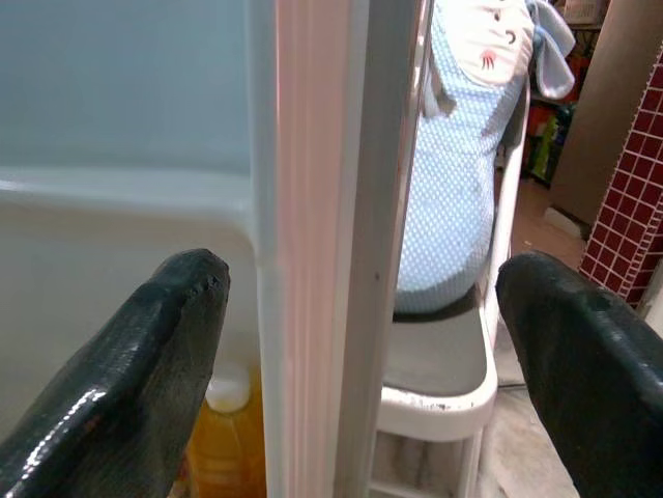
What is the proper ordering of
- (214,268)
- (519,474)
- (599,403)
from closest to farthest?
(599,403), (214,268), (519,474)

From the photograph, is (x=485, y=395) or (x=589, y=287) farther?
(x=485, y=395)

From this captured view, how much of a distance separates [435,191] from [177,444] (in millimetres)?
476

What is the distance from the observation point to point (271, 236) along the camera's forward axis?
0.513 ft

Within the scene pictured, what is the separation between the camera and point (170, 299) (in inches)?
2.79

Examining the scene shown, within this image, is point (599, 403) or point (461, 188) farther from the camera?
point (461, 188)

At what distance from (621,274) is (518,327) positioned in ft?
3.822

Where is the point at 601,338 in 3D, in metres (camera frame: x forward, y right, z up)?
(0.066, 0.043, -0.015)

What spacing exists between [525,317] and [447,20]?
55.6 centimetres

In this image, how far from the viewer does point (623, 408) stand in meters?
0.061

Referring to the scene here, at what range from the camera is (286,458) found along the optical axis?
0.233m

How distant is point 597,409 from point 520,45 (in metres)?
0.587

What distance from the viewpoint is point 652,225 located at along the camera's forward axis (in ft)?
3.120

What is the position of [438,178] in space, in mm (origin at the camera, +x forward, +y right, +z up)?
(515, 134, 83)

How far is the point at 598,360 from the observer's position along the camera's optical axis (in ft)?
0.217

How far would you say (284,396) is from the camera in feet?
0.672

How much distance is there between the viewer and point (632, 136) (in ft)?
3.229

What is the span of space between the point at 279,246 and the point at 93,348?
0.329 feet

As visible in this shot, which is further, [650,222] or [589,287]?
[650,222]

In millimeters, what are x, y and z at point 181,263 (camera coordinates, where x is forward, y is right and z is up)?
(86, -31, -3)

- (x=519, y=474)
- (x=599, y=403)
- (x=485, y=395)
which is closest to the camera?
(x=599, y=403)

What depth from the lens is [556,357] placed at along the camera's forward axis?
0.251ft

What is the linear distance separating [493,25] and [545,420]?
57.7 cm
